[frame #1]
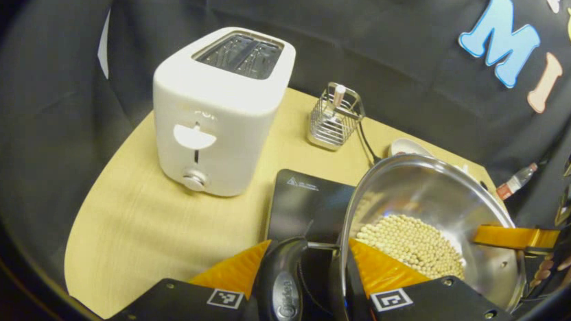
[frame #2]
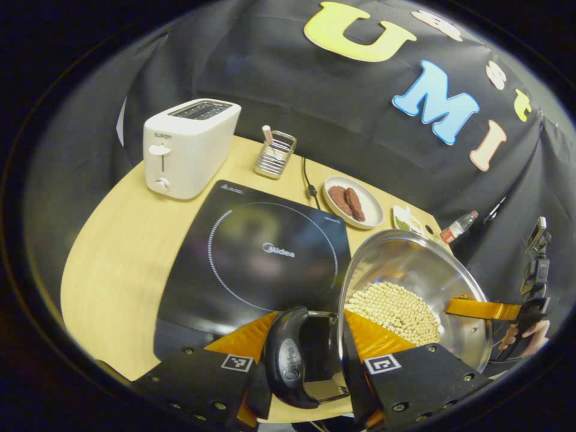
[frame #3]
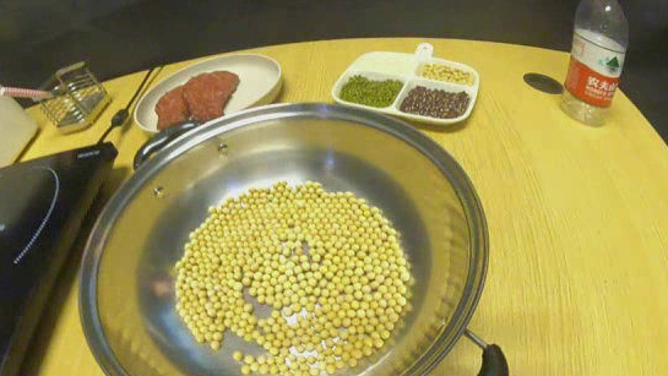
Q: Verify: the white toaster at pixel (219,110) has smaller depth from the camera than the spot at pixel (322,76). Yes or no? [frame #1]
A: Yes.
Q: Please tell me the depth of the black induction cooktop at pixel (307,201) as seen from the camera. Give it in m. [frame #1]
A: 0.283
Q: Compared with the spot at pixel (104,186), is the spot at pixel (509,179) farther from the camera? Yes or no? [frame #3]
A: No.
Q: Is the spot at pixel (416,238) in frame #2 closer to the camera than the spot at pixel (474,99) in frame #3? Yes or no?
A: Yes.
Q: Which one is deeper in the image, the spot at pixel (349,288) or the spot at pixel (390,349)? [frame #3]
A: spot at pixel (349,288)
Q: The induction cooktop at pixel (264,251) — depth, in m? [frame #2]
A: 0.292
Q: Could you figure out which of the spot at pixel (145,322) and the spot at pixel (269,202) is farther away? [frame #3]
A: spot at pixel (269,202)
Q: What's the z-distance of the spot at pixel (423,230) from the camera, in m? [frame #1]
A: 0.231
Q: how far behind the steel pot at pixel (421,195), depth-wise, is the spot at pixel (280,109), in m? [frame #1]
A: 0.251
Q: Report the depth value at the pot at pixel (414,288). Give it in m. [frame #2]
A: 0.229
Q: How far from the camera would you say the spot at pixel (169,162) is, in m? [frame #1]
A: 0.252
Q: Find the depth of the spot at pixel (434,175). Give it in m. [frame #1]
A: 0.238
